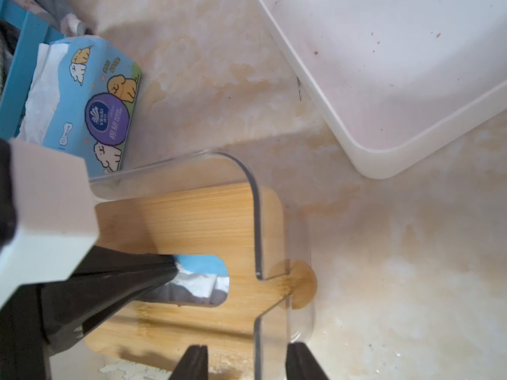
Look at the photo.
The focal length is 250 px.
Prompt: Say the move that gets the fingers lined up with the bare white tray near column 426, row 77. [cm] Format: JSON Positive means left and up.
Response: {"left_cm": -12.1, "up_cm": 9.3}

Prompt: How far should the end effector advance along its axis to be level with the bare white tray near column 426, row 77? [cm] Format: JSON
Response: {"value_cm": 12.9}

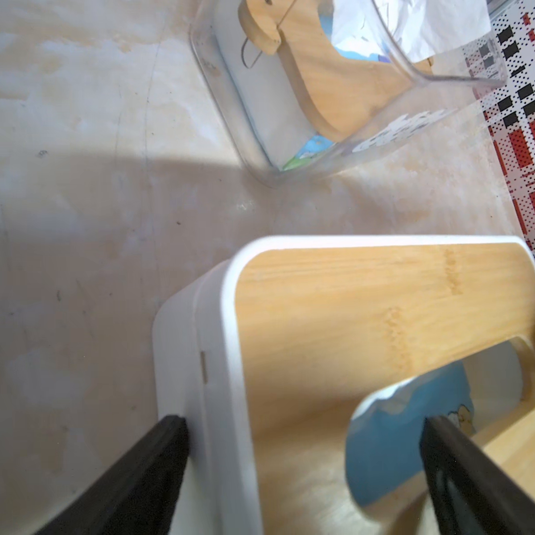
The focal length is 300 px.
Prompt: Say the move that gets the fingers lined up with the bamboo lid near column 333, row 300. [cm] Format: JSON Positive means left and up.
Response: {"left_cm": -0.9, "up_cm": 3.9}

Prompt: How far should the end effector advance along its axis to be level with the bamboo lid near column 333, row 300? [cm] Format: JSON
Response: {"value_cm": 1.3}

